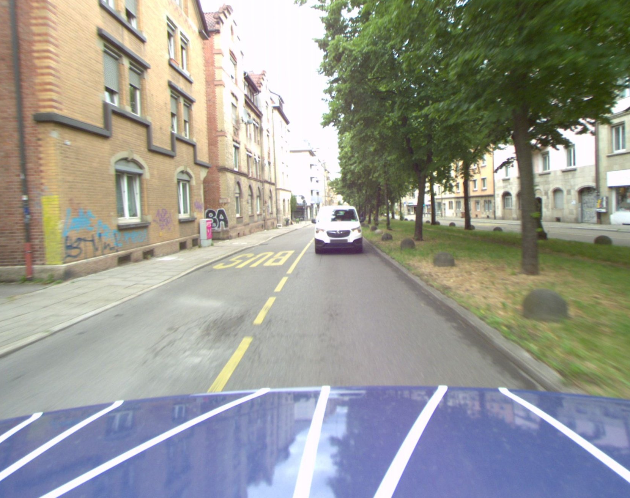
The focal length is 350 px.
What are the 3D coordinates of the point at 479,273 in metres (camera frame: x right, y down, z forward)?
(3.70, 0.54, 7.73)

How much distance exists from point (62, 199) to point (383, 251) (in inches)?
391

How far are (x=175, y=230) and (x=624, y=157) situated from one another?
26381 millimetres

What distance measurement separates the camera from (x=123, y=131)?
1092 centimetres

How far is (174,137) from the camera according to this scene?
14.4m

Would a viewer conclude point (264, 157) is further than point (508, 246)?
Yes

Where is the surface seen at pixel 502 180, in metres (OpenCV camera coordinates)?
(20.61, -7.51, 36.65)

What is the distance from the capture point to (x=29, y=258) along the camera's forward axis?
858 centimetres

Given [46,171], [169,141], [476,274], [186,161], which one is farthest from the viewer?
[186,161]

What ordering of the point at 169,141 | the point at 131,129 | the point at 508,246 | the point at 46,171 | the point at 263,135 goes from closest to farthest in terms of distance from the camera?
the point at 46,171 → the point at 131,129 → the point at 508,246 → the point at 169,141 → the point at 263,135

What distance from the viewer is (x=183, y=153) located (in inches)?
603

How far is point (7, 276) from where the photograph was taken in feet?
28.3

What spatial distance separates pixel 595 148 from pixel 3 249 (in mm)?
31274

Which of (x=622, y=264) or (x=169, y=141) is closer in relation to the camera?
(x=622, y=264)

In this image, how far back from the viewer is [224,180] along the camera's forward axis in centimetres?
2155

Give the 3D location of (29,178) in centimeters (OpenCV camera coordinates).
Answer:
(-679, -171, 835)

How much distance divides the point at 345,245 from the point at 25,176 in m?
9.61

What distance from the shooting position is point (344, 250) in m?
14.9

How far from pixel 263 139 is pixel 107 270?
2495cm

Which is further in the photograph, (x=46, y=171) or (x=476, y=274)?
(x=46, y=171)

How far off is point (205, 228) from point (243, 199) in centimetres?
853

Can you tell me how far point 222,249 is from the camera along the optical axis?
16.5 m

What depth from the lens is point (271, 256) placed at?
14058 mm
